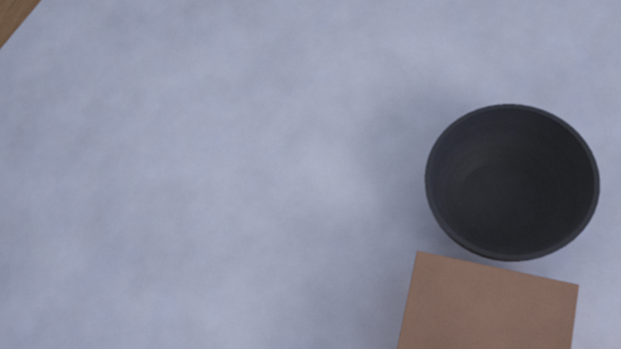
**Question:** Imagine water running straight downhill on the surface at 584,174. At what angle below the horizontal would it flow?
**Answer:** 80°

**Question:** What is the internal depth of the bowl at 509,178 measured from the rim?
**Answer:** 1.7 in

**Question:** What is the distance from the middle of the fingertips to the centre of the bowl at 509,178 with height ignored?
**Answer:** 6.0 in

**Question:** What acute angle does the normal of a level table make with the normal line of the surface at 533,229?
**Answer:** 46°

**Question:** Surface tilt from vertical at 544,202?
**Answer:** 46°

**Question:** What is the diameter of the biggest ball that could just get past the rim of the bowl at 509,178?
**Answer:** 3.6 in

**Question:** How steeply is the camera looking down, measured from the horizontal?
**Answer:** 68°

